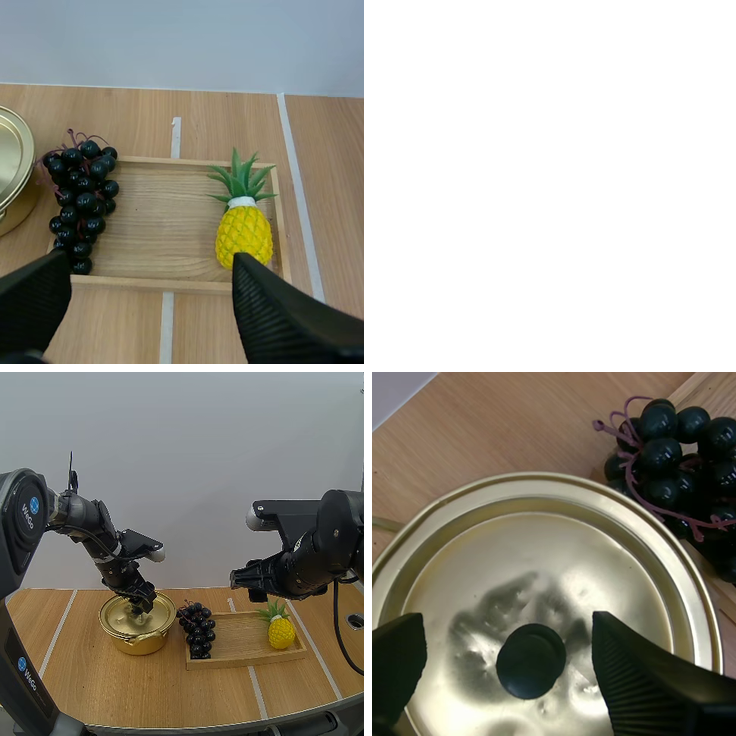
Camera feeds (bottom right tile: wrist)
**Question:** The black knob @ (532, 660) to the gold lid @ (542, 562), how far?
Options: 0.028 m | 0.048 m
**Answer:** 0.048 m

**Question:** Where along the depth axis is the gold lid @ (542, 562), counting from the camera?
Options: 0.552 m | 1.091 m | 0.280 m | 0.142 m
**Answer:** 0.142 m

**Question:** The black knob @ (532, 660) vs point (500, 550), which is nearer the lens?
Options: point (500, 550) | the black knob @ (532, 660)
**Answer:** the black knob @ (532, 660)

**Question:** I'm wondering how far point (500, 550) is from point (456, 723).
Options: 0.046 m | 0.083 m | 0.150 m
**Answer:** 0.083 m

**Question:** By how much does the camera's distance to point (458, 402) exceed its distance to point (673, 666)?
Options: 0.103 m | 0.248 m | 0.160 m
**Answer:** 0.160 m

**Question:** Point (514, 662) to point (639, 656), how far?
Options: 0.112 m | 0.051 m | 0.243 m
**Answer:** 0.051 m

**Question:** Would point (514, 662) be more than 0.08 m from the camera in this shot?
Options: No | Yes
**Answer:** Yes

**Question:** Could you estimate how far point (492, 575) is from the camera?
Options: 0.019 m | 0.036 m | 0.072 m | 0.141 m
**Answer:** 0.141 m

